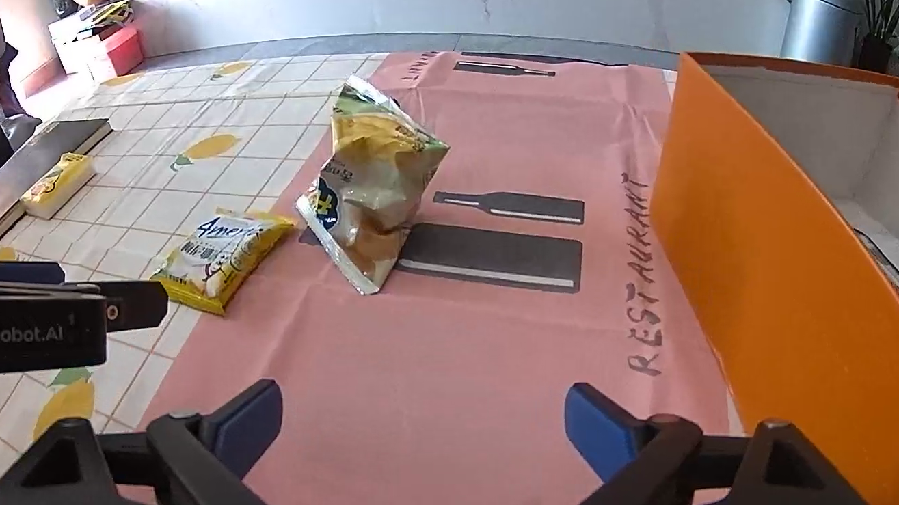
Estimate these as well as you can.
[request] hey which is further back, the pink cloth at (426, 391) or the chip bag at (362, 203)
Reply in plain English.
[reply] Of the pair the pink cloth at (426, 391) and the chip bag at (362, 203), the one farther out is the chip bag.
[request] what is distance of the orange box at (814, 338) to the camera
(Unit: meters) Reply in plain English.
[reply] The camera sees the orange box at (814, 338) at a depth of 0.151 meters.
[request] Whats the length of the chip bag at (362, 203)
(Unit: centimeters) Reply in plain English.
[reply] The longest measurement of the chip bag at (362, 203) is around 9.6 centimeters.
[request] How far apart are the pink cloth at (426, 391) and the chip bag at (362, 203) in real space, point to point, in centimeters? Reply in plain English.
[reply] The vector from the pink cloth at (426, 391) to the chip bag at (362, 203) has a length of 11.1 centimeters.
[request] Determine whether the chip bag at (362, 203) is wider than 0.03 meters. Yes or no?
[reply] Yes.
